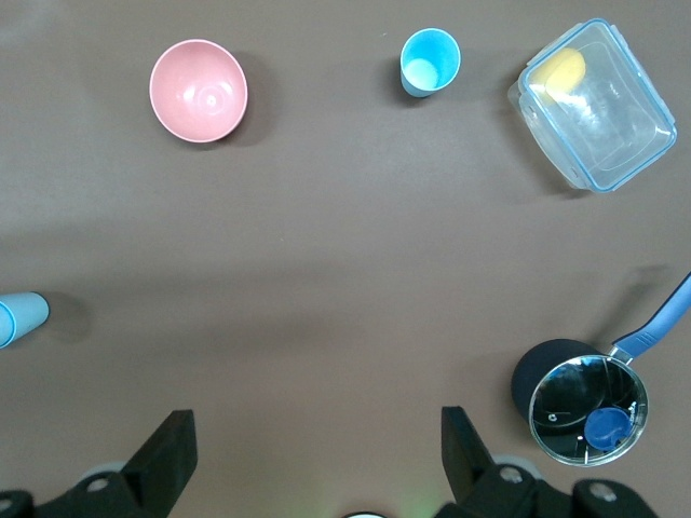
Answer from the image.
Q1. Measure the width of the pink bowl from the image. In mm, please. A rough figure will do. Digits only.
A1. 132

